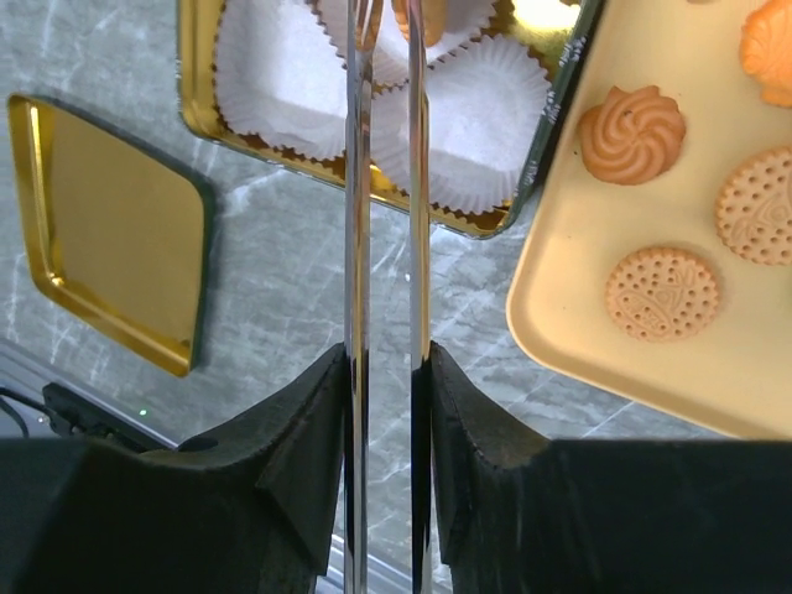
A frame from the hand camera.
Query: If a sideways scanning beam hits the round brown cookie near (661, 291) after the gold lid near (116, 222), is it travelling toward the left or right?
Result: right
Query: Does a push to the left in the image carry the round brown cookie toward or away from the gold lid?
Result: toward
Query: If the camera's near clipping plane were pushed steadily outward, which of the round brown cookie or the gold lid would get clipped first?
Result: the round brown cookie
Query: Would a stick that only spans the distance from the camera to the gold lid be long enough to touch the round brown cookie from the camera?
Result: yes
